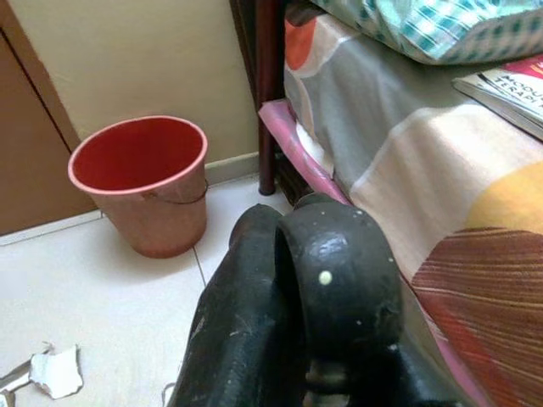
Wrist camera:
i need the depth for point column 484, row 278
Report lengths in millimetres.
353 millimetres.
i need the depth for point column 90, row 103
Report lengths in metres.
0.788 metres.
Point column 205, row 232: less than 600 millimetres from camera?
No.
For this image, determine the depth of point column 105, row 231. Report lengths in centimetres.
95.2 centimetres.
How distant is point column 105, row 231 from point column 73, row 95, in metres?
0.374 metres.
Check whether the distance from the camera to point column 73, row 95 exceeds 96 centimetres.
No.
